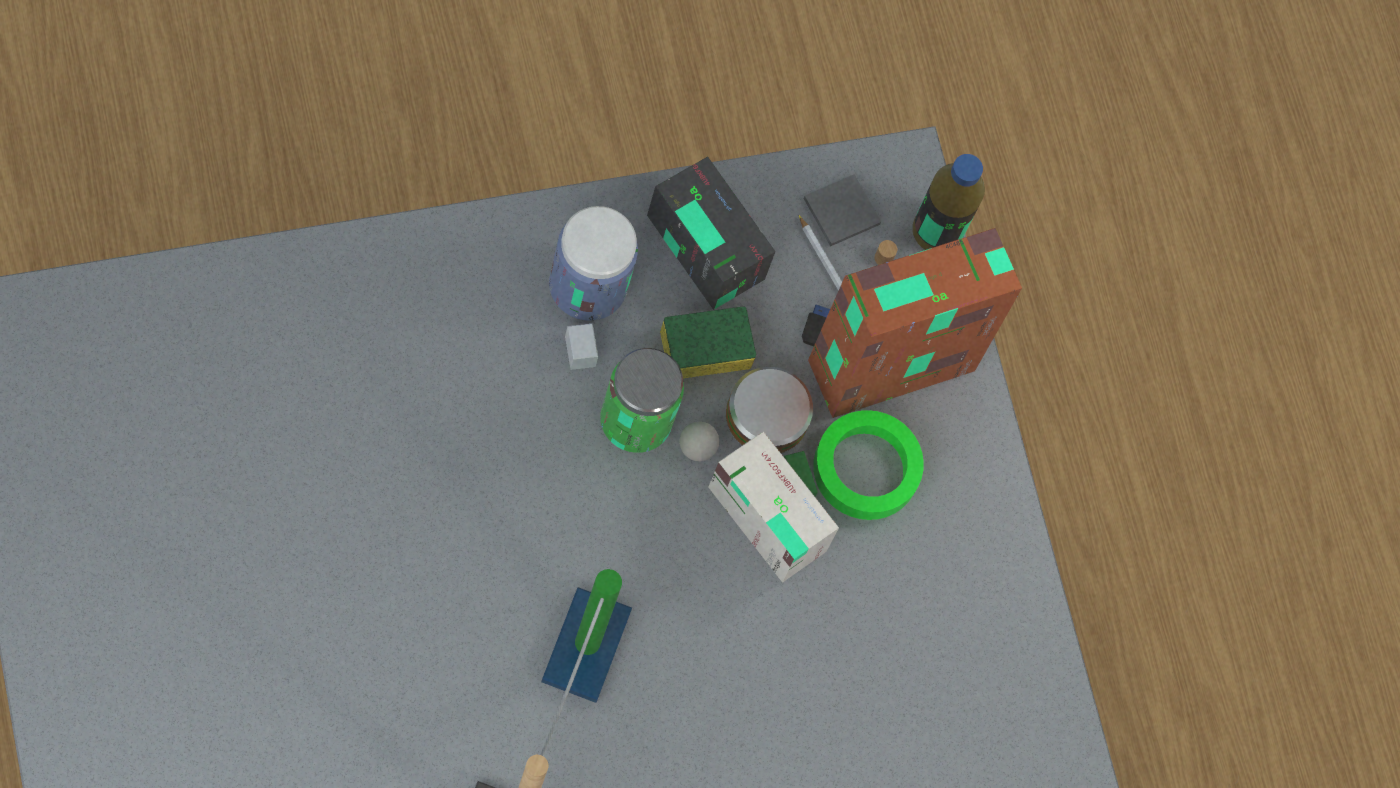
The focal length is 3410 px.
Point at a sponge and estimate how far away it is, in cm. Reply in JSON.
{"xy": [709, 341], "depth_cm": 343.5}
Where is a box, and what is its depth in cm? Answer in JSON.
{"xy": [710, 233], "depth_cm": 343.5}
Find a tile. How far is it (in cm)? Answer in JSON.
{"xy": [842, 210], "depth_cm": 353.9}
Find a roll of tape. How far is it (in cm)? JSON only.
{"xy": [888, 433], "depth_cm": 344.4}
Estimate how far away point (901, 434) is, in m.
3.441
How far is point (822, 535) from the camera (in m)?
3.334
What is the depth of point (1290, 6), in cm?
452.5
